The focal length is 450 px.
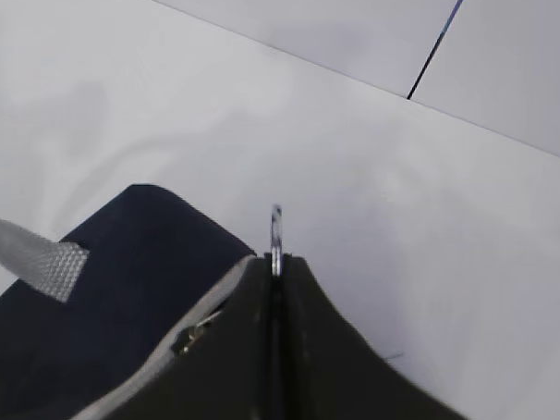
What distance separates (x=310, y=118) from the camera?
45.1 centimetres

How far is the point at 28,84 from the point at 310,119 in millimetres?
282

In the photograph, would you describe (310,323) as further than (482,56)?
No

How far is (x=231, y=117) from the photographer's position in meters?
0.446

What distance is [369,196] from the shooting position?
1.369 ft

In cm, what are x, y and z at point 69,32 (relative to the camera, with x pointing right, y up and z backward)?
(-22.5, 19.0, -48.2)

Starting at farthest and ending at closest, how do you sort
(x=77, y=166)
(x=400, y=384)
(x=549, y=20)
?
(x=77, y=166) > (x=549, y=20) > (x=400, y=384)

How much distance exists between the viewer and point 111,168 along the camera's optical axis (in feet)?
1.354

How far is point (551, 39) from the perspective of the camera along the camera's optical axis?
0.343 m

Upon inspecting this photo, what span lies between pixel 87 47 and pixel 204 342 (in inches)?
18.84

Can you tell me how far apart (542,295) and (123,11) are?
1.655 feet

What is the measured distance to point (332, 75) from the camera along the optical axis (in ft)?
1.562

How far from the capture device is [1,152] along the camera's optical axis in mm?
411

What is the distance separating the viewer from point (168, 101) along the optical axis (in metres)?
0.450

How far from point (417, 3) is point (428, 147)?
137mm

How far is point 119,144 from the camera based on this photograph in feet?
1.391

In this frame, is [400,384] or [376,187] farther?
[376,187]

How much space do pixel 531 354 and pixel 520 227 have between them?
111 millimetres

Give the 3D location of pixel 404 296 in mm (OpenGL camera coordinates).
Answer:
(103, -71, -380)

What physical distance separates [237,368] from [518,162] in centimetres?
44.9

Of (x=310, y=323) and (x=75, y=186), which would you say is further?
(x=75, y=186)

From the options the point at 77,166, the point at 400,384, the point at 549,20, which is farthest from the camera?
the point at 77,166

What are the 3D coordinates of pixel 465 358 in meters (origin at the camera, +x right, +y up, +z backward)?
(0.145, -0.116, -0.363)
